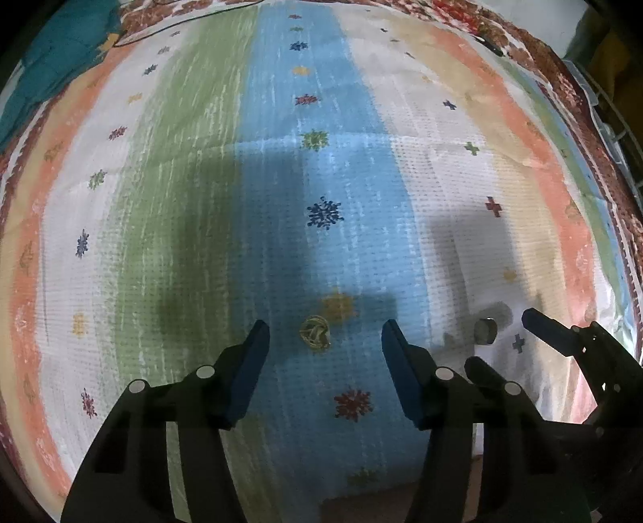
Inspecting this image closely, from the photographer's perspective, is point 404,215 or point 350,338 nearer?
point 350,338

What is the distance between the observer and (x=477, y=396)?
0.062 m

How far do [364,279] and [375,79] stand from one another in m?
0.205

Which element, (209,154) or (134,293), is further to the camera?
(209,154)

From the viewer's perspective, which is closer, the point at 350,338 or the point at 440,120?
the point at 350,338

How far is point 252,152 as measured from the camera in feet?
0.517

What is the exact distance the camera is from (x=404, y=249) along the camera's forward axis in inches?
6.00

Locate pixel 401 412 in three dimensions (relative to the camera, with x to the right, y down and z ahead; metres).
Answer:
(0.046, 0.091, 0.128)

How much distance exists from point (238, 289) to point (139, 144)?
0.161 meters

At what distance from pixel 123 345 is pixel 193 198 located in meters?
0.107

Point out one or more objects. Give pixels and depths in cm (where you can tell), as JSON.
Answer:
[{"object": "small gold ring", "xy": [314, 334]}, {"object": "striped cloth", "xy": [201, 201], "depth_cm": 14.4}, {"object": "silver ring", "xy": [486, 331]}]

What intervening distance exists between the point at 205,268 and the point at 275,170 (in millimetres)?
79

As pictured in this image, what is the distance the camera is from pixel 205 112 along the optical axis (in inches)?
6.42

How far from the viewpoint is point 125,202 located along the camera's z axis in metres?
0.133

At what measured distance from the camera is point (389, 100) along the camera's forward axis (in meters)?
0.187

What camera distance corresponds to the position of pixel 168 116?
0.518ft

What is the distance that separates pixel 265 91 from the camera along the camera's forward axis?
176 millimetres

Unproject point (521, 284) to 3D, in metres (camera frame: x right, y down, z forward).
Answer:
(0.163, 0.016, 0.159)
